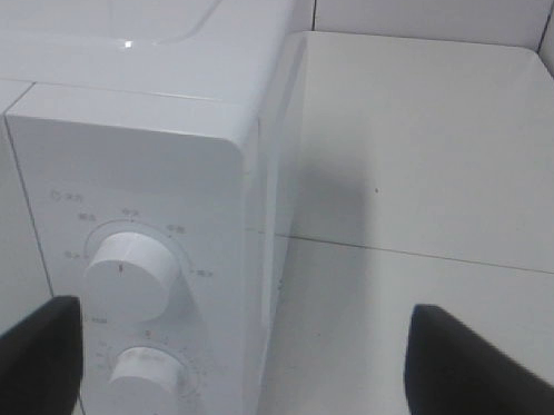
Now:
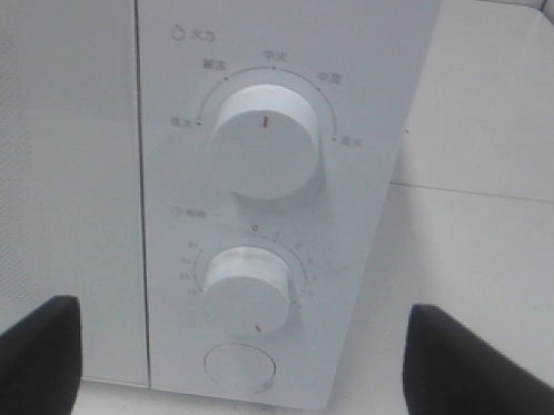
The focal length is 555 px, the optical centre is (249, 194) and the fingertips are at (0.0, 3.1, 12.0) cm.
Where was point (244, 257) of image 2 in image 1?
[139, 358]
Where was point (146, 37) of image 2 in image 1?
[33, 197]
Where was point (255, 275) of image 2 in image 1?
[144, 375]
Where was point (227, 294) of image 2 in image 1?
[125, 389]
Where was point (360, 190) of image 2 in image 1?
[224, 310]
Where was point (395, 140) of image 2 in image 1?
[239, 272]
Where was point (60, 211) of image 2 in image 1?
[0, 312]
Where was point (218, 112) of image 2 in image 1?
[96, 251]
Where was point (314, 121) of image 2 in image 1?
[167, 262]
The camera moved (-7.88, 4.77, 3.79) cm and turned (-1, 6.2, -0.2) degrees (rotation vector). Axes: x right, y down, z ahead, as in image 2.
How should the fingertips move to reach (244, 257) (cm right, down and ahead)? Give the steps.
In image 1: (139, 358)
Lens distortion: small
Corrected for the turn = (139, 358) rotated by (1, -6.2, 0.2) degrees = (75, 351)
Parallax in x = 75 - 244 = -169 px
Pixels from centre = 75 - 249 = -174 px
Depth = (focal length · move right - pixels from centre · move ahead) / parallax = (555 · (-7.88) - (-174) · 3.79) / (-169) = (-4373.4 - (-659.46)) / (-169) = -3713.94 / (-169) = 22.0 cm
Right of the camera = (x - centre x) · depth / focal length = (244 - 249) · 22.0 / 555 = -0.2 cm
Down from the camera = (y - centre y) · depth / focal length = (257 - 194) · 22.0 / 555 = 2.5 cm
From the fingertips = (right, down, depth) - fingertips = (-0.2, 2.5, 22.0) - (0.0, 3.1, 12.0) = (-0.2, -0.6, 10.0) cm
Between the fingers? no
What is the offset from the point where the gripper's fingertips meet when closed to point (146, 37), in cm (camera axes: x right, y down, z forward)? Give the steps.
In image 1: (33, 197)
Lens distortion: small
Corrected for the turn = (33, 197) rotated by (1, -6.2, 0.2) degrees = (-40, 186)
Parallax in x = -40 - 146 = -186 px
Pixels from centre = -40 - 249 = -289 px
Depth = (focal length · move right - pixels from centre · move ahead) / parallax = (555 · (-7.88) - (-289) · 3.79) / (-186) = (-4373.4 - (-1095.31)) / (-186) = -3278.09 / (-186) = 17.6 cm
Right of the camera = (x - centre x) · depth / focal length = (146 - 249) · 17.6 / 555 = -3.3 cm
Down from the camera = (y - centre y) · depth / focal length = (37 - 194) · 17.6 / 555 = -5.0 cm
From the fingertips = (right, down, depth) - fingertips = (-3.3, -5.0, 17.6) - (0.0, 3.1, 12.0) = (-3.3, -8.1, 5.6) cm
Between the fingers? no
